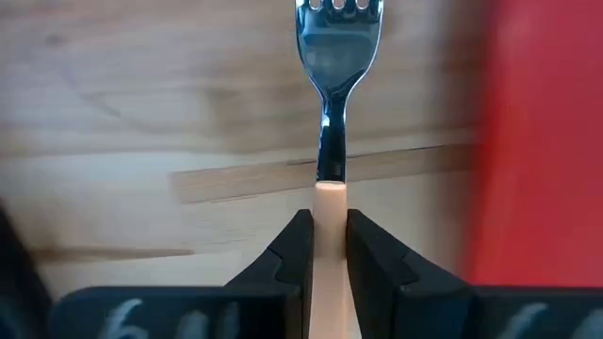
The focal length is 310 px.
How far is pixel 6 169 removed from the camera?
145 mm

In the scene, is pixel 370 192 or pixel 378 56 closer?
pixel 378 56

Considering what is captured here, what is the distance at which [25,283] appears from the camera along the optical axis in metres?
0.168

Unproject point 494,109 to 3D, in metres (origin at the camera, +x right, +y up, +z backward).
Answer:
(0.077, 0.025, -0.122)

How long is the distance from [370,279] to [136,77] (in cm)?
11.9

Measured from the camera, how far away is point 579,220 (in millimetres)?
140

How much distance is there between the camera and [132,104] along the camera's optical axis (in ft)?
0.426

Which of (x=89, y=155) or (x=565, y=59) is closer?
(x=565, y=59)

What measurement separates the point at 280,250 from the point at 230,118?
75 millimetres

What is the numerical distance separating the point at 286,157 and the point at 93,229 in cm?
11.1

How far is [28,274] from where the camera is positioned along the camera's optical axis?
0.551ft

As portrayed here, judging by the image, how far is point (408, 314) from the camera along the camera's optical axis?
55 mm

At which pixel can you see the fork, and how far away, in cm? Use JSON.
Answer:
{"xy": [332, 113], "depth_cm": 9.5}

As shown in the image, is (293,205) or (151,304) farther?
(293,205)

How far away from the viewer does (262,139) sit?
5.28 inches

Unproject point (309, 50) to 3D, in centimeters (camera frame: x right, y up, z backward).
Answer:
(0.2, 3.6, -9.0)

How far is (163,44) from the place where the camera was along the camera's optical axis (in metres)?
0.119

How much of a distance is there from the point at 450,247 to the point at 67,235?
0.199 meters
